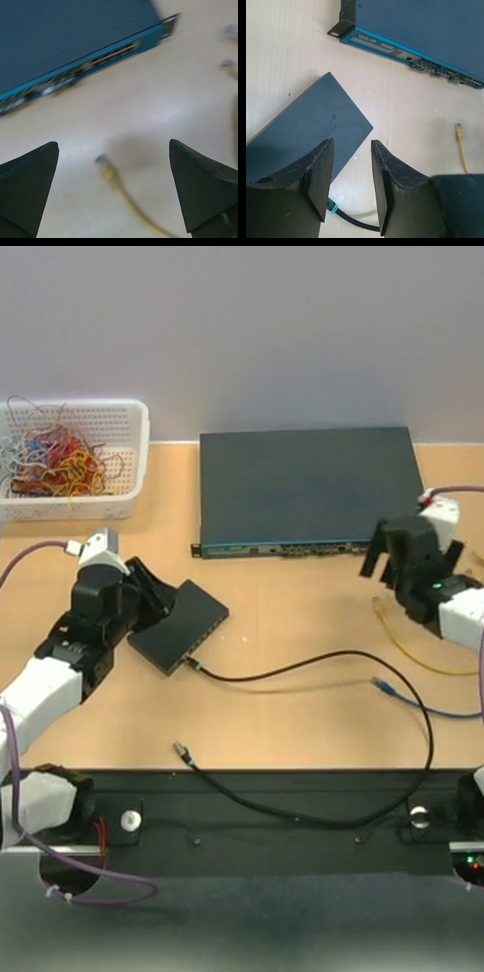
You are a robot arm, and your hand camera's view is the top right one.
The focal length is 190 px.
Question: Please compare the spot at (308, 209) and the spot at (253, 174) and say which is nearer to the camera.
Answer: The spot at (308, 209).

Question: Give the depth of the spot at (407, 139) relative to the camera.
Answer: 0.352 metres.

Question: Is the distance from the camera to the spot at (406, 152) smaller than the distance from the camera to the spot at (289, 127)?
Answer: Nope.

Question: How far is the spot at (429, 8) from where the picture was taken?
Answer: 0.349 metres.

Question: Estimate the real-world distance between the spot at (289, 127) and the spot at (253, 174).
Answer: 0.056 metres.

